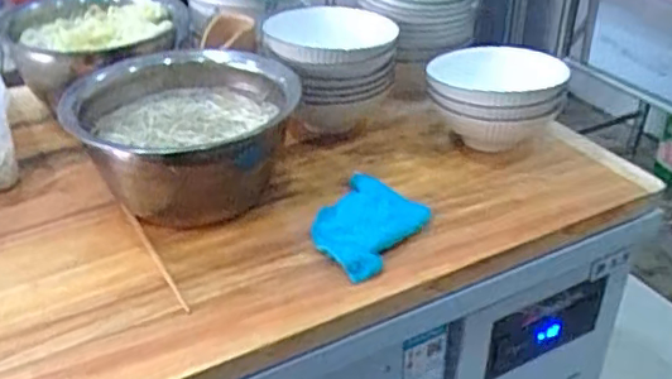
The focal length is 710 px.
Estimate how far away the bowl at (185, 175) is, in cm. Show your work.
Opposite edges: (56, 110), (294, 110)
Actual size ≈ 31.4 cm
Size in the image = 294 − 56 = 238 px
Depth = focal length × actual size / size in the image = 710 × 31.4 / 238 = 93.7 cm
